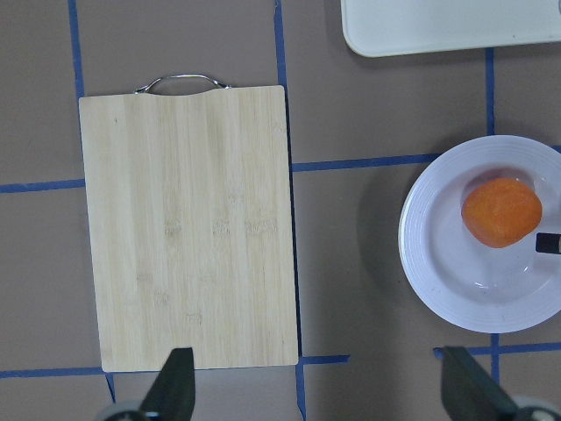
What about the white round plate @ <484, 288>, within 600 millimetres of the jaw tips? yes
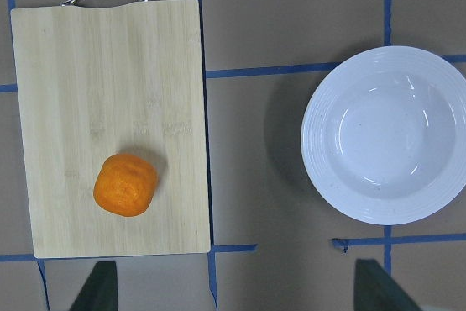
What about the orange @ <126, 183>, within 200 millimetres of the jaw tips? no
